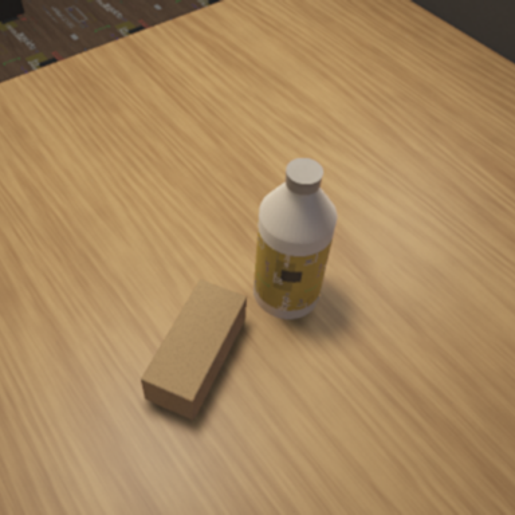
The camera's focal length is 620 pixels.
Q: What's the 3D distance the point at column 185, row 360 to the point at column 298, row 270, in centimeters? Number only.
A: 12.7
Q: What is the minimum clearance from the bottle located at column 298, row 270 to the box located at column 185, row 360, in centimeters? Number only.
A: 2.0
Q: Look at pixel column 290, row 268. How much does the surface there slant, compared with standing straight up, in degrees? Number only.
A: 0
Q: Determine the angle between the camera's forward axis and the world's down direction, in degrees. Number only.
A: 38
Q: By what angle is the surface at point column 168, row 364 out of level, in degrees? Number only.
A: 0
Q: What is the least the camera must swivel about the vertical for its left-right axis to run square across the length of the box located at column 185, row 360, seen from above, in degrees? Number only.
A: 19
